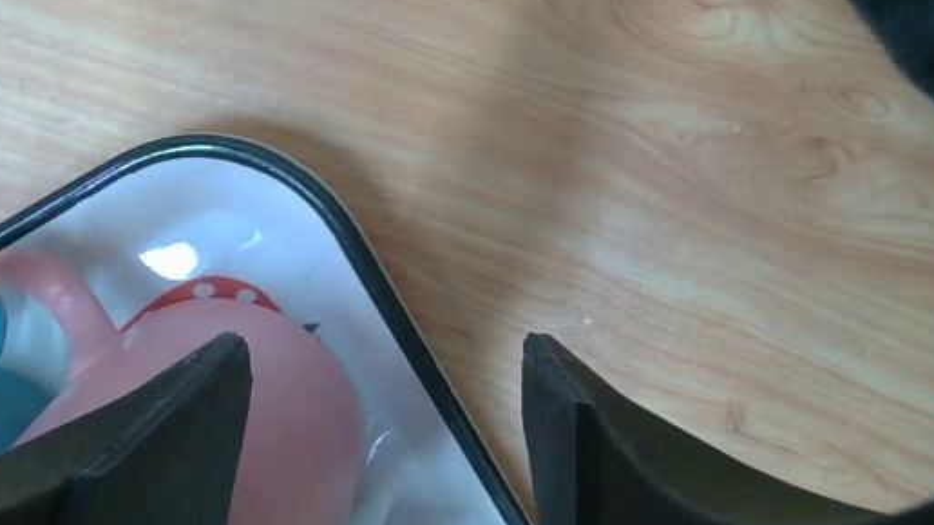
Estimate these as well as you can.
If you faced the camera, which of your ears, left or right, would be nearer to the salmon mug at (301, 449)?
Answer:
Right.
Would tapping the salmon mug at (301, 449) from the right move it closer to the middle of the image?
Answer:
No.
